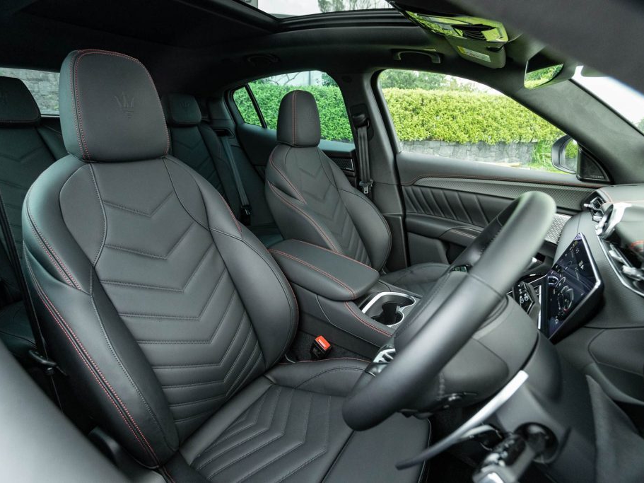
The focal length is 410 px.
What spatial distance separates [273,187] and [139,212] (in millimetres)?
1019

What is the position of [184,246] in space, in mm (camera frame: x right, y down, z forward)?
(-441, 16, 1332)

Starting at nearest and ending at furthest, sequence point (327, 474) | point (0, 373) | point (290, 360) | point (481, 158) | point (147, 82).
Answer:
point (0, 373)
point (327, 474)
point (147, 82)
point (290, 360)
point (481, 158)

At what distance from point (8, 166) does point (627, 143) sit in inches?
118

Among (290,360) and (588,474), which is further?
(290,360)

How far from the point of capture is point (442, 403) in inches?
31.0

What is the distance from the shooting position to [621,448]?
766mm

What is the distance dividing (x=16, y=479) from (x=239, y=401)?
39.9 inches

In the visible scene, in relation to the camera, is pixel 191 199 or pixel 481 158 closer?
pixel 191 199

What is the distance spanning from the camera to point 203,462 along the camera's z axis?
1161mm

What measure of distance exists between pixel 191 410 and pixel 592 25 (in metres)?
1.24

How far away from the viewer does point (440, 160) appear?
8.47 ft

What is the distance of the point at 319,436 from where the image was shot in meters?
1.18

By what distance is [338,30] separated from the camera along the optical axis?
2.41 metres

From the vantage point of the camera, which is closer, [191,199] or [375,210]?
[191,199]

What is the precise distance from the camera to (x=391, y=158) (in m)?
2.73

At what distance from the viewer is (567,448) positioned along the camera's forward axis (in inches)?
30.7

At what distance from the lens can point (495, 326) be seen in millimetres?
815

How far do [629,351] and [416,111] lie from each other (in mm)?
2108

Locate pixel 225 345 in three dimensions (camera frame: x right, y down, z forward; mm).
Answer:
(-310, 333, 1326)

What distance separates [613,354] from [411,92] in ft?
6.92

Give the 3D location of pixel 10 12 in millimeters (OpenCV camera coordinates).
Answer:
(-1604, -1179, 2142)

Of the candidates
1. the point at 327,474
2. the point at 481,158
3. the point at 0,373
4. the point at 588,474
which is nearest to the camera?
the point at 0,373
